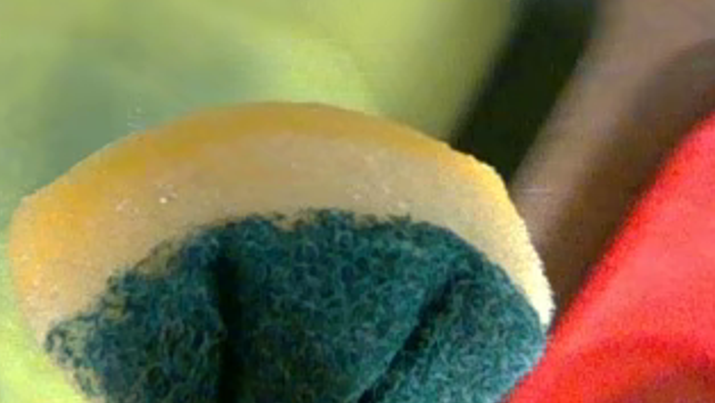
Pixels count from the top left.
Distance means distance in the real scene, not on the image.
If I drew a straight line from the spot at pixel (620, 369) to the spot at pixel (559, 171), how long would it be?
9 cm
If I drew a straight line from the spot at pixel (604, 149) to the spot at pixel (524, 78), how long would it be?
5 cm
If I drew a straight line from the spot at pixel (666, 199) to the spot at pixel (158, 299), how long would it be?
26 cm
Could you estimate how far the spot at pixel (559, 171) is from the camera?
28 cm
